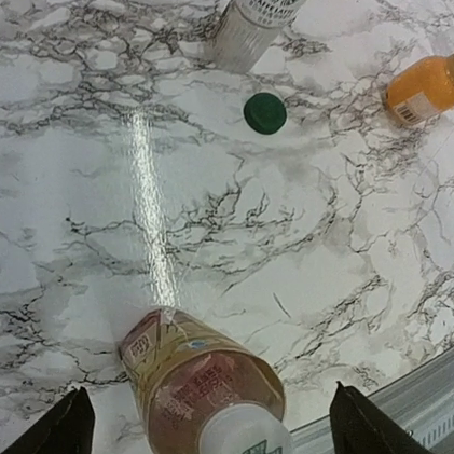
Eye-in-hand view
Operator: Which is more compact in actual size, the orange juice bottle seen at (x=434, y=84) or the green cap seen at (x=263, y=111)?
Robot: The green cap.
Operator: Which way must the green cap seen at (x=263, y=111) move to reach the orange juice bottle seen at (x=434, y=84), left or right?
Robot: Right.
